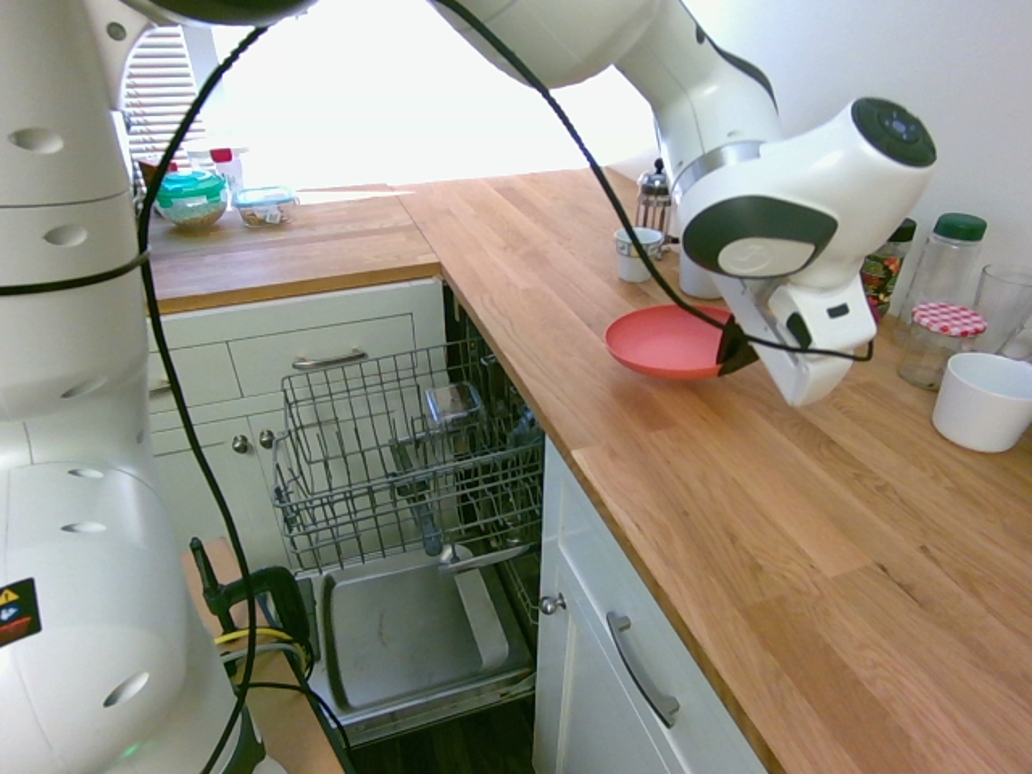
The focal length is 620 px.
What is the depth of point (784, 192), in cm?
43.7
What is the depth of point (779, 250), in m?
0.459
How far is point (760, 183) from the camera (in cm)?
43.7
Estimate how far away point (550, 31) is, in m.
0.306
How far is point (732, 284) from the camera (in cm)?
63.9
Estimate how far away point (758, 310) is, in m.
0.610
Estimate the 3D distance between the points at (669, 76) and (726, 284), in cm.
24.3
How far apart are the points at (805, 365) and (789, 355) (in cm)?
3.3
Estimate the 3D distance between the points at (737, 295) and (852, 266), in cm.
13.7
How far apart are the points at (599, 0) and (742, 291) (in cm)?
38.7
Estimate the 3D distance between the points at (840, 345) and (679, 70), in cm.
26.0
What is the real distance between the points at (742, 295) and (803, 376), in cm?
11.0
